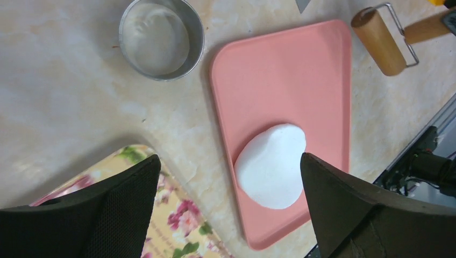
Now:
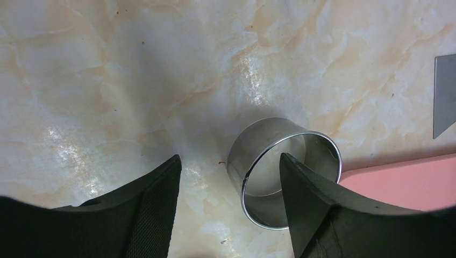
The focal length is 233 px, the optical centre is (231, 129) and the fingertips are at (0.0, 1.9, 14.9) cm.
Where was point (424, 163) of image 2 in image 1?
[296, 31]
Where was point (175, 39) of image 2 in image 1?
out of view
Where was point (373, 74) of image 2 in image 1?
out of view
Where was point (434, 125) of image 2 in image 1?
[297, 1]
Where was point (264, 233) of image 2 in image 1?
[178, 109]
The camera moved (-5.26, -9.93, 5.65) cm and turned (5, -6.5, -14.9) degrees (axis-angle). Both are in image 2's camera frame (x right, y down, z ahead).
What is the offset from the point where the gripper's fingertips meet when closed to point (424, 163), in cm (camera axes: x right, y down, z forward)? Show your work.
Same point in image 1: (296, 31)
Lens distortion: small
Corrected for the turn = (296, 31) rotated by (-5, 6.5, 14.9) degrees = (344, 74)
Disparity in y = 74 - 163 = -89 px
Pixels from centre = 74 - 129 = -55 px
Depth = (focal length * move down - pixels from centre * move ahead) / disparity = (233 * (-9.93) - (-55) * 5.65) / (-89) = (-2313.69 - (-310.75)) / (-89) = -2002.94 / (-89) = 22.5 cm
Right of the camera ≈ 18.8 cm
Down from the camera ≈ 3.3 cm
Offset = (right, down, depth) - fingertips = (18.8, 3.3, 22.5) - (0.0, 1.9, 14.9) = (18.8, 1.4, 7.6) cm
Between the fingers? no
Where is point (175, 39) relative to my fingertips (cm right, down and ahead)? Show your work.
Same point in image 1: out of view, so can't triangulate
Estimated depth ≈ 13.0 cm
Right of the camera = (x - centre x) * depth / focal length = (175 - 231) * 13.0 / 233 = -3.1 cm
Down from the camera = (y - centre y) * depth / focal length = (39 - 129) * 13.0 / 233 = -5.0 cm
Offset = (right, down, depth) - fingertips = (-3.1, -5.0, 13.0) - (0.0, 1.9, 14.9) = (-3.1, -6.9, -1.9) cm
Between the fingers? no
